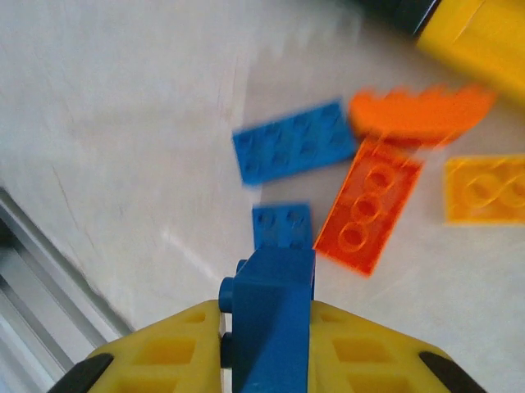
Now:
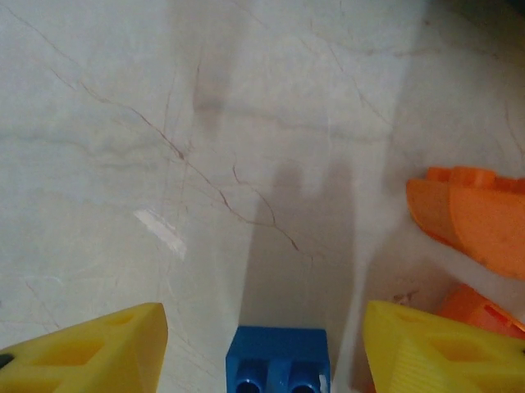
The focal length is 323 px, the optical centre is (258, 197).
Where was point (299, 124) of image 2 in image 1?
[289, 93]
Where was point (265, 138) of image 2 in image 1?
[271, 102]
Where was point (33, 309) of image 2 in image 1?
[141, 212]
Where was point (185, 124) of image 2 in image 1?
[229, 99]
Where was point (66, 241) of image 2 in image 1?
[162, 170]
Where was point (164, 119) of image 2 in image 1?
[218, 98]
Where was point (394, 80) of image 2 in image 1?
[336, 66]
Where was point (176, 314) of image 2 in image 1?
[224, 205]
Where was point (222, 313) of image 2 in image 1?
[251, 201]
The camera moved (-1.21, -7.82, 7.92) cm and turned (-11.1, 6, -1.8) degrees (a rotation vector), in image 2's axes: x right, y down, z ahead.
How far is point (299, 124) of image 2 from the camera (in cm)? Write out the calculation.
Same point in image 1: (289, 93)
Lens distortion: small
With the camera's turn undone = (289, 93) rotated by (11.1, -6, 1.8) degrees = (261, 20)
Parallax in y = 20 - 124 = -104 px
Pixels from centre = 20 - 197 = -177 px
Depth = (focal length × move down - pixels from centre × move ahead) / parallax = (323 × (-7.82) - (-177) × 7.92) / (-104) = (-2525.86 - (-1401.84)) / (-104) = -1124.02 / (-104) = 10.8 cm
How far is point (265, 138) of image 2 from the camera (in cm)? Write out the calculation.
Same point in image 1: (271, 102)
Lens distortion: small
With the camera's turn undone = (271, 102) rotated by (11.1, -6, 1.8) degrees = (241, 29)
Parallax in y = 29 - 138 = -109 px
Pixels from centre = 29 - 197 = -168 px
Depth = (focal length × move down - pixels from centre × move ahead) / parallax = (323 × (-7.82) - (-168) × 7.92) / (-109) = (-2525.86 - (-1330.56)) / (-109) = -1195.3 / (-109) = 11.0 cm
